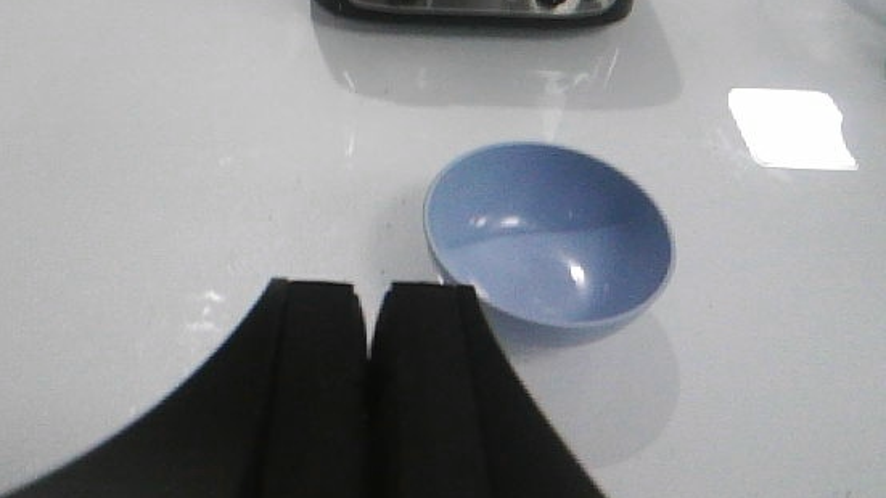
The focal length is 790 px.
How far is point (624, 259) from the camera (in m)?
0.449
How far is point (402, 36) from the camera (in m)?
0.647
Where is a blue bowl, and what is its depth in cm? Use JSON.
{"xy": [558, 240], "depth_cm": 48.2}
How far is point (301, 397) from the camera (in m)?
0.088
